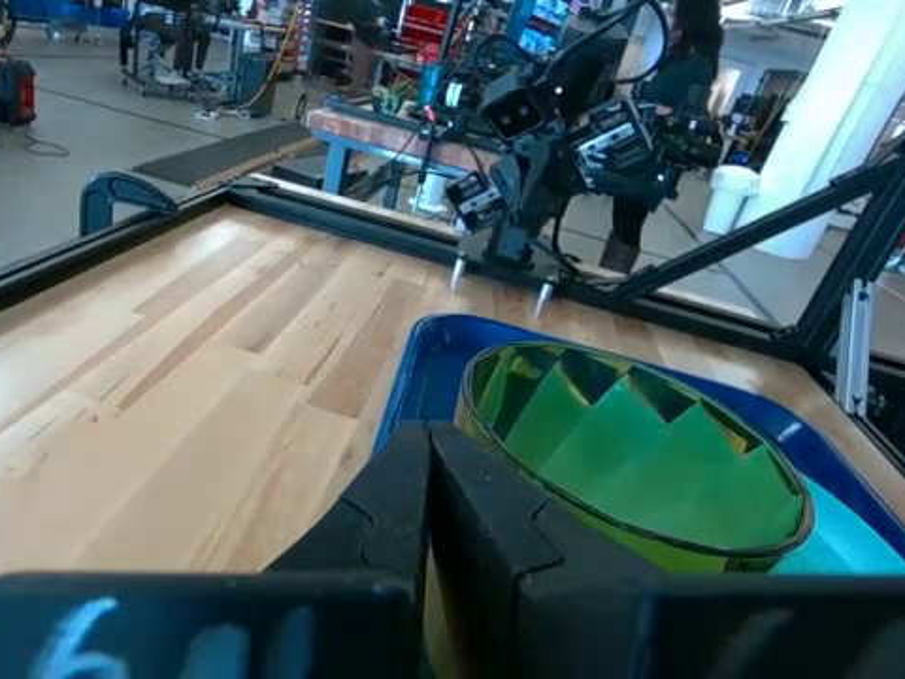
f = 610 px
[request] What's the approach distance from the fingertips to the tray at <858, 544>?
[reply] Around 20.3cm to go.
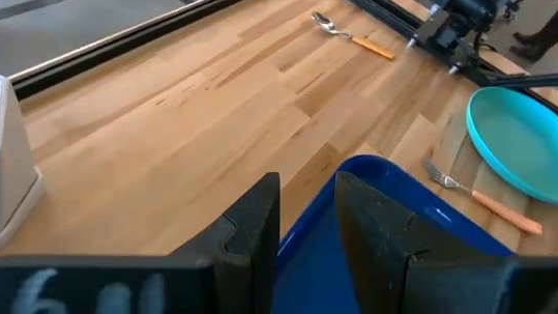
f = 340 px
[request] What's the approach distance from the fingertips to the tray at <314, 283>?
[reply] Around 20.6cm to go.
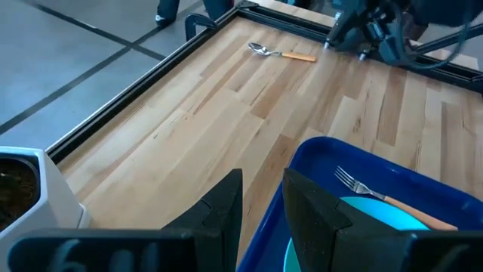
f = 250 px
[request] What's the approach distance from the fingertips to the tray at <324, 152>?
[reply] Around 35.3cm to go.
